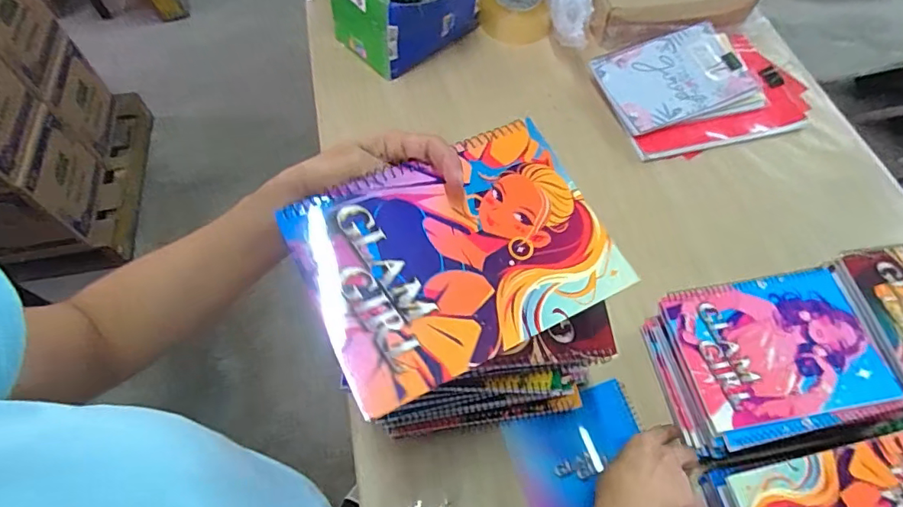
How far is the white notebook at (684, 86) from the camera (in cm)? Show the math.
Opposite edges: (607, 102), (741, 58)
Physical size: about 22.5 cm
Size in the image = sqrt((741 - 607)^2 + (102 - 58)^2) = 141 px
Focal length: about 510 px
Depth = focal length * physical size / size in the image = 510 * 22.5 / 141 = 81.4 cm
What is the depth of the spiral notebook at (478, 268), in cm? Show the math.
Opposite edges: (321, 319), (577, 190)
Physical size: about 18.6 cm
Size in the image = sqrt((577 - 321)^2 + (319 - 190)^2) = 287 px
Depth = focal length * physical size / size in the image = 510 * 18.6 / 287 = 33.1 cm
